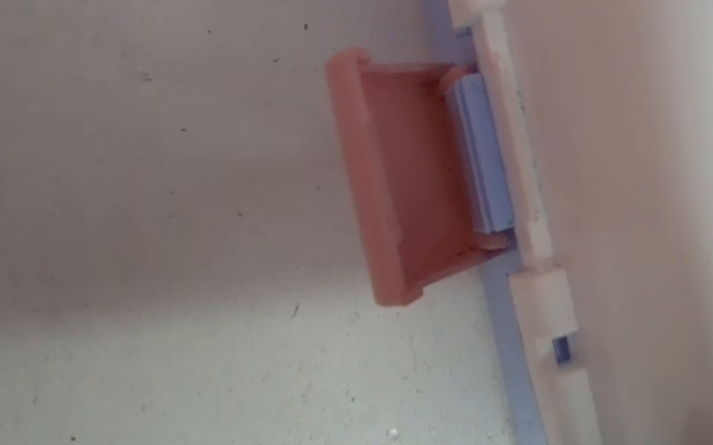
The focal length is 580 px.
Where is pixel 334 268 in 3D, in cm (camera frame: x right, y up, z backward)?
(-0.4, -1.3, -18.9)

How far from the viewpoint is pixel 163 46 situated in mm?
188

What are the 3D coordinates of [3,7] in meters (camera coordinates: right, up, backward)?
(-0.094, 0.057, -0.187)

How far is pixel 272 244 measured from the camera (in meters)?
0.19

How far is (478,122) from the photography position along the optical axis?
0.356 feet

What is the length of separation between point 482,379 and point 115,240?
0.12 m

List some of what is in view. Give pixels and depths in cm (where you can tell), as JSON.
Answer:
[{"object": "bare table", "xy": [29, 17], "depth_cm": 18.7}, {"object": "pink latch", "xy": [395, 176]}, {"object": "tool kit", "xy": [654, 108]}]

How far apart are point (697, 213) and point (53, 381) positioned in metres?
0.17

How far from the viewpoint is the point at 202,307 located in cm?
18.8

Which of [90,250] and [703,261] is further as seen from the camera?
[90,250]

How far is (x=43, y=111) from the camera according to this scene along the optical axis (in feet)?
0.61

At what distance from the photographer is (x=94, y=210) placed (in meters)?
0.19

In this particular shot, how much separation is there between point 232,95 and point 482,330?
10.5 cm

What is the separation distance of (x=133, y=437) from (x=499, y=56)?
0.480ft

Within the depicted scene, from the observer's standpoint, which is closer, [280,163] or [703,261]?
[703,261]

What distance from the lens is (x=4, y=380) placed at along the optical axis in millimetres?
187

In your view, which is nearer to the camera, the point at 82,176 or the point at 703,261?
the point at 703,261

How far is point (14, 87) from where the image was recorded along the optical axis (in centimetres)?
18.7
